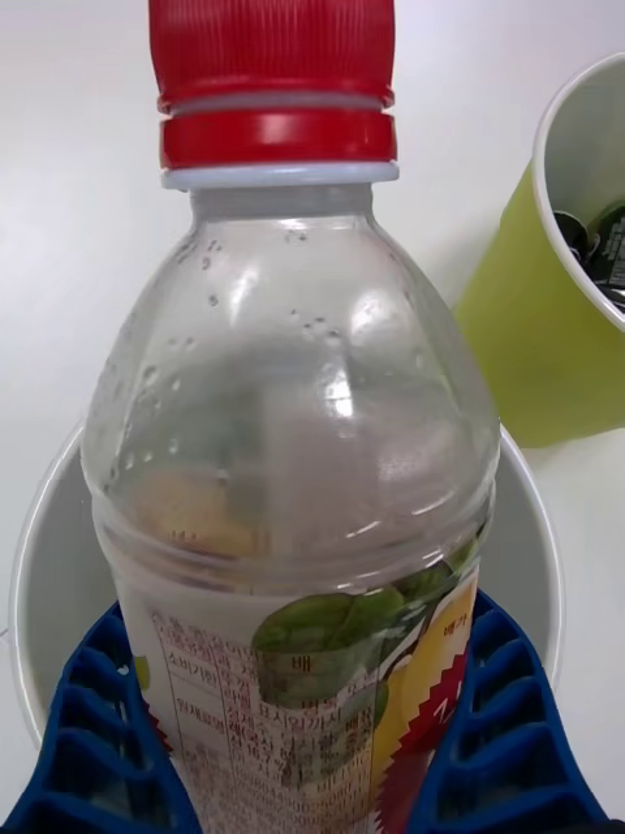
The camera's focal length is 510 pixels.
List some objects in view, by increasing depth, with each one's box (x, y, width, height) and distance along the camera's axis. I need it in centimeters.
white bowl: [9, 429, 555, 315], 18.5 cm
green paper cup: [456, 53, 169, 394], 29.0 cm

